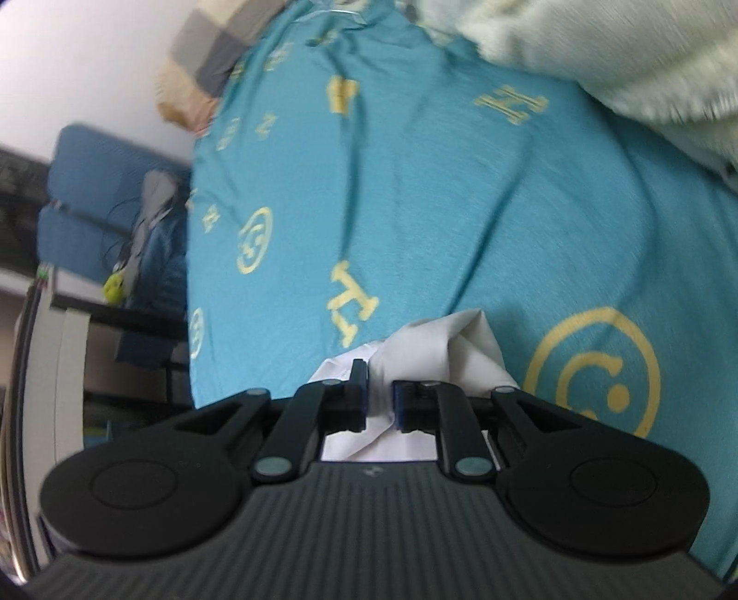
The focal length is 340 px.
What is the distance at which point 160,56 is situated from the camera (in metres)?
0.76

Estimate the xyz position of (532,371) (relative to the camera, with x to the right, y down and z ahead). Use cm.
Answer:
(7.7, 4.1, 15.1)

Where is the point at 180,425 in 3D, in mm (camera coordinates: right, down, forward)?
(-44, 31, 65)

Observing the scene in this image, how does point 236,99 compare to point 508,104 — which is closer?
point 508,104

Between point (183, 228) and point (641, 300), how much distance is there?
108.5 centimetres

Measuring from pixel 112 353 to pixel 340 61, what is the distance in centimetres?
157.7

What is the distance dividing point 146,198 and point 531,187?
1.25m

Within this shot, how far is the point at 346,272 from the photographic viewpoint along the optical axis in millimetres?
254

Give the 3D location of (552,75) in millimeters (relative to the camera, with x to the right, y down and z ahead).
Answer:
(64, -76, 94)

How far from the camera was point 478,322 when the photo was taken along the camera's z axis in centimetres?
12.8

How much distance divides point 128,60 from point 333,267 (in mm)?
1152

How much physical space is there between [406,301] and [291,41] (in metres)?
0.58

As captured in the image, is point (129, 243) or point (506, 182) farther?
point (129, 243)

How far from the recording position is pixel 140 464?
4.8 cm

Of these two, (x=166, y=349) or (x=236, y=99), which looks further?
(x=166, y=349)

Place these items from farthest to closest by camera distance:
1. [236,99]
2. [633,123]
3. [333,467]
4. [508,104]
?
[236,99]
[508,104]
[633,123]
[333,467]

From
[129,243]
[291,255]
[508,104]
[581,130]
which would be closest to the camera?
[581,130]

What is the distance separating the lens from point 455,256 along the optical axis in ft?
0.64

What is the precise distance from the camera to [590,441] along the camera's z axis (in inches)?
2.24

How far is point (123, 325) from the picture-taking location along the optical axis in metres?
0.73

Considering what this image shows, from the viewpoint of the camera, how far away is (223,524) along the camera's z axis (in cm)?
4.1

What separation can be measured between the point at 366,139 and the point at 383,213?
8.6 centimetres

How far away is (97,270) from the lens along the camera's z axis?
1.11 metres
